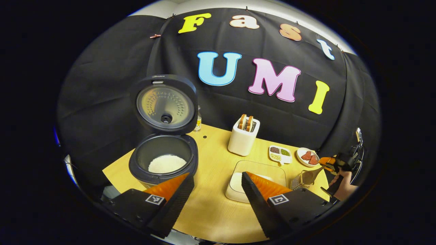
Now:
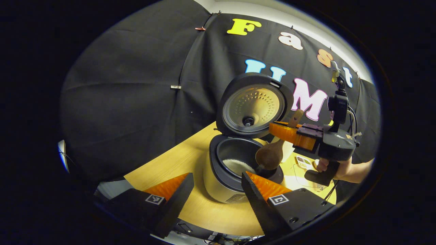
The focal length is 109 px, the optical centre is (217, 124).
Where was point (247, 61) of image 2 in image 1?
[199, 54]
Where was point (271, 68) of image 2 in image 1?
[225, 54]
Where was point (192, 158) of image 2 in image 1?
hidden
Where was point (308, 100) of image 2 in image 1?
[275, 79]
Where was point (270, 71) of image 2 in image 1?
[223, 58]
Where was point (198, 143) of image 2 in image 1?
hidden
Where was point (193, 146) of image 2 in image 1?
hidden
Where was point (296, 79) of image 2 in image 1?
[255, 60]
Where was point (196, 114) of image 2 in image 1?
hidden
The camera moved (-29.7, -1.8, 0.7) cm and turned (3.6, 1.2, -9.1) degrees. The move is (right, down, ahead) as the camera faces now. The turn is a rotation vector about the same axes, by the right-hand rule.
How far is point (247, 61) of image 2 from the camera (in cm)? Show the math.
Match in image 1: (199, 54)
Lens distortion: too large to triangulate
Depth ≈ 70.9 cm
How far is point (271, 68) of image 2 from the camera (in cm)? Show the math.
Match in image 1: (225, 54)
Lens distortion: too large to triangulate
Depth ≈ 66.7 cm
